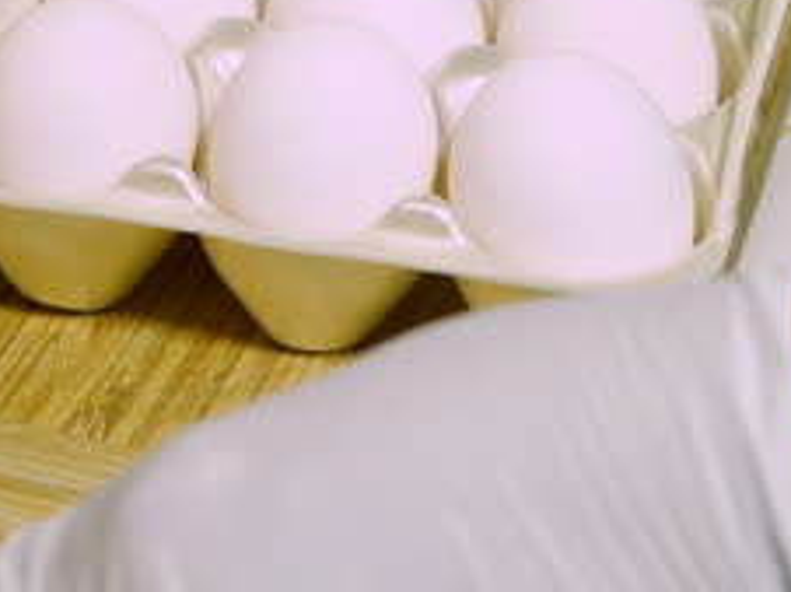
Prompt: How wide is the white egg at x=572, y=173, for grasping purposes, in millimeters? Tell me briefly.
Response: The width of the white egg at x=572, y=173 is 46mm.

Prompt: Camera distance of the white egg at x=572, y=173, in millimeters? Tell me briefly.
Response: The white egg at x=572, y=173 has a depth from the camera of 550mm.

